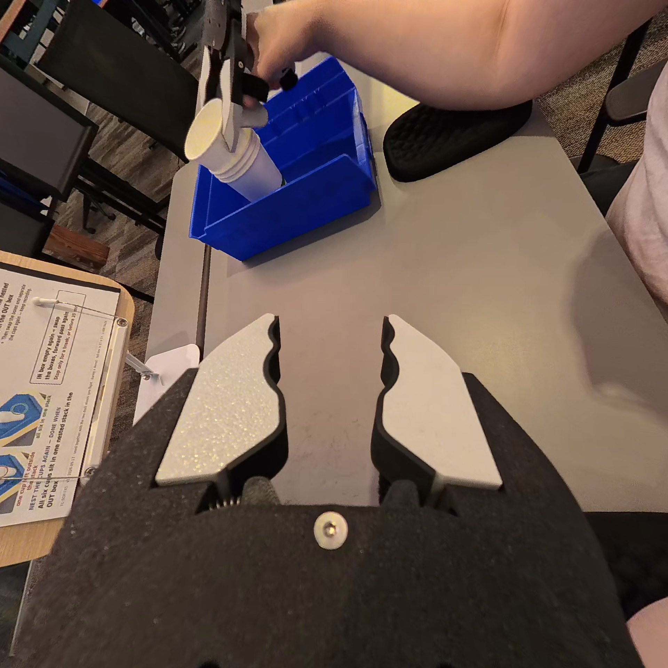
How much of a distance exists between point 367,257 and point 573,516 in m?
0.377

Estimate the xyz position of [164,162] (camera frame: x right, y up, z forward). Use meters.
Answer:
(-1.616, 1.626, 2.665)

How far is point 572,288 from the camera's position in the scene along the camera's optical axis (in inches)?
10.97

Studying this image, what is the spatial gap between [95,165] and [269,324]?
2773mm

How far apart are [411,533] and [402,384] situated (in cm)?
4.3

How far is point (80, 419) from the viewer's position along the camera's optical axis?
337 millimetres

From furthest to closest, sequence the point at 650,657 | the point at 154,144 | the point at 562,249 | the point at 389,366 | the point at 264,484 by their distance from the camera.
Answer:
the point at 154,144, the point at 562,249, the point at 650,657, the point at 389,366, the point at 264,484

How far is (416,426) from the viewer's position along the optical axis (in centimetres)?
7.4

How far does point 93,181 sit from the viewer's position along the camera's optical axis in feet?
2.636

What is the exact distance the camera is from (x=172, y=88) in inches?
43.25

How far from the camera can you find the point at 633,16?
0.922 feet

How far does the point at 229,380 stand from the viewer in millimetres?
87

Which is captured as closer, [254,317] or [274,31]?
[274,31]

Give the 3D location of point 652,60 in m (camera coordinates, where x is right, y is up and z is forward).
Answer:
(1.079, 0.929, 0.950)

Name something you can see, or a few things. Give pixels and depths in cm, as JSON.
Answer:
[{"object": "blue bin", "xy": [289, 209], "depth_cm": 41.9}, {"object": "grey table", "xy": [434, 274], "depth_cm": 35.1}]

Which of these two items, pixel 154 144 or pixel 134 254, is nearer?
pixel 134 254

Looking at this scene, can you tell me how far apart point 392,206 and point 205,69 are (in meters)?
0.312

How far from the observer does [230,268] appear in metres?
0.545
